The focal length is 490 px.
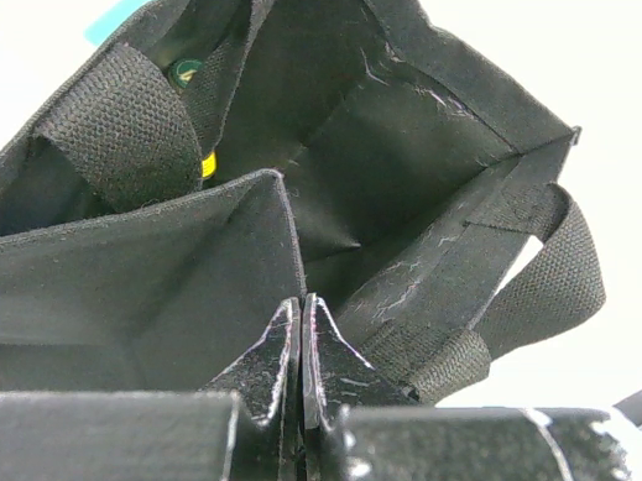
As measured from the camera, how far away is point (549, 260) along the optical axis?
20.2 centimetres

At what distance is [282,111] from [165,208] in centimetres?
20.2

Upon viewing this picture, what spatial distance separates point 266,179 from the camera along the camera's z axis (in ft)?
0.500

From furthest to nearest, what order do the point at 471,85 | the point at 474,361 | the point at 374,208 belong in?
the point at 374,208
the point at 471,85
the point at 474,361

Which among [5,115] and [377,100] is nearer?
[377,100]

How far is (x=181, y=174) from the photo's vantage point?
0.156 meters

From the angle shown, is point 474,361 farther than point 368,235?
No

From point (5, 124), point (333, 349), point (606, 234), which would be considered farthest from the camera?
point (606, 234)

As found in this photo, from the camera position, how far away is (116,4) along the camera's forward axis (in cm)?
50.3

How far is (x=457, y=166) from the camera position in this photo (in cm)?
30.3

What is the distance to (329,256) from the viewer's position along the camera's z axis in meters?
0.395

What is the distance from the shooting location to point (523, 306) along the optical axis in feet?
0.662

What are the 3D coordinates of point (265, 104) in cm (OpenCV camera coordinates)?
(-3.8, -9.2, 32.8)

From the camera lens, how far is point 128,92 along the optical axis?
5.42 inches

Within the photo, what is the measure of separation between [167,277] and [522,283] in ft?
0.481

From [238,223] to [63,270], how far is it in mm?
62

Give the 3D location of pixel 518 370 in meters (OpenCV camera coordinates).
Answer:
(0.209, 0.138, 0.513)

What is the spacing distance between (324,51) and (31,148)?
198mm

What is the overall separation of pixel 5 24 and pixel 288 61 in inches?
13.59

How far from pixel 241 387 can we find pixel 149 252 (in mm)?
108

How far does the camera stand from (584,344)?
565 mm

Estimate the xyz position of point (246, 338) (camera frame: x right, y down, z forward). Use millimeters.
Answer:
(-29, 39, 191)
